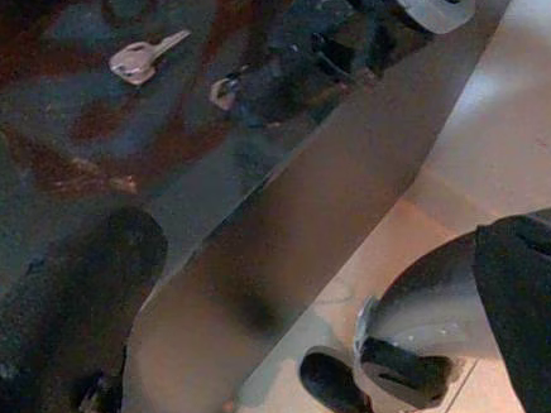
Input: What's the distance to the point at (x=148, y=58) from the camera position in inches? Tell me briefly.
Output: Somewhere near 12.0 inches.
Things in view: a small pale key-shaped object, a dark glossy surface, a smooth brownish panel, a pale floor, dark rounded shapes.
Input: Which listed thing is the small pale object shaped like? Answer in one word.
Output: Key
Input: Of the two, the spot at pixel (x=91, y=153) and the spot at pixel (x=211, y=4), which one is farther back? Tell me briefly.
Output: I think the spot at pixel (x=211, y=4).
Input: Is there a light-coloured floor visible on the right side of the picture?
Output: Yes, there is.
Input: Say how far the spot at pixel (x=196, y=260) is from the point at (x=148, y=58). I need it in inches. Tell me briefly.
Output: The distance is about 5.0 inches.
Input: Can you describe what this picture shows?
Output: A close, dim view of a dark, shiny reddish-brown surface with a small pale key-like object on it, beside a smooth brownish panel edge, a light tiled floor and some dark rounded shapes.
